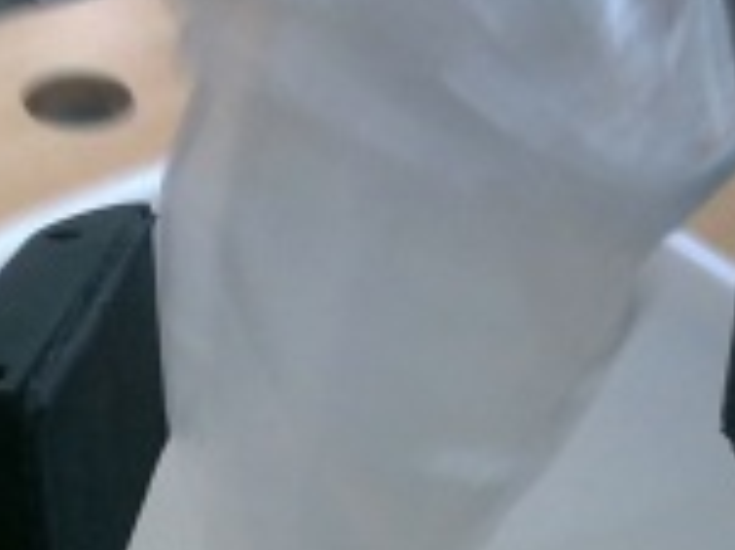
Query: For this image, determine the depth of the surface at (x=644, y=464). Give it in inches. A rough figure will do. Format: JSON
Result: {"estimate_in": 8}
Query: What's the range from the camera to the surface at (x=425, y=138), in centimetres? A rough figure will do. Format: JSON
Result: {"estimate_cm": 11}
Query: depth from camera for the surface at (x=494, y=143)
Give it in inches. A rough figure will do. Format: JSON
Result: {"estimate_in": 4}
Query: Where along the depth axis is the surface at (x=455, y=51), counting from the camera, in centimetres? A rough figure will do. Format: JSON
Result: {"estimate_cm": 11}
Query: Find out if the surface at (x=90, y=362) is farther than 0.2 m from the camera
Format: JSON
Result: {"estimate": false}
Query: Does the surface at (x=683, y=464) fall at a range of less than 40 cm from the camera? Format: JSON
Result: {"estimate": true}
